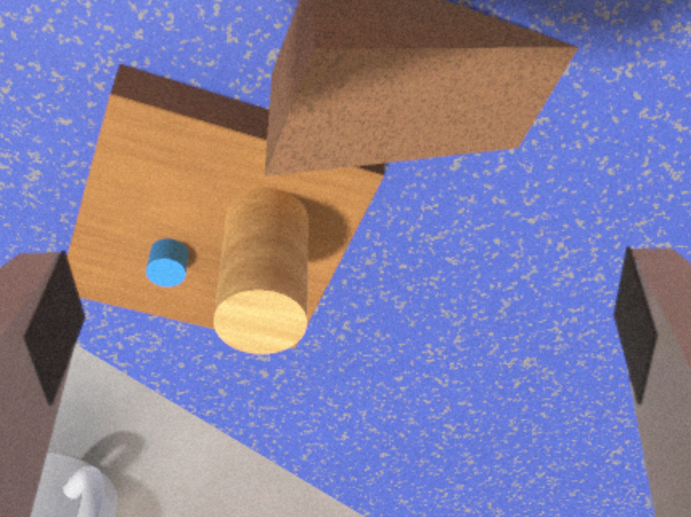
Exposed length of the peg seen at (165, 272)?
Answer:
12 mm.
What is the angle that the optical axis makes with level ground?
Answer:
47°.
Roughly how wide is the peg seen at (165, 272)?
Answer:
15 mm.
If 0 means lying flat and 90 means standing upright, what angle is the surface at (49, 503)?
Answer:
87°.
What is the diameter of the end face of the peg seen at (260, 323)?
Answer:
32 mm.
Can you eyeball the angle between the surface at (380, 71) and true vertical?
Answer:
58°.
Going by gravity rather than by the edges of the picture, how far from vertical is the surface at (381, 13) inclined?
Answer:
0°.
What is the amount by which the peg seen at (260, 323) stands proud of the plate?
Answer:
55 mm.
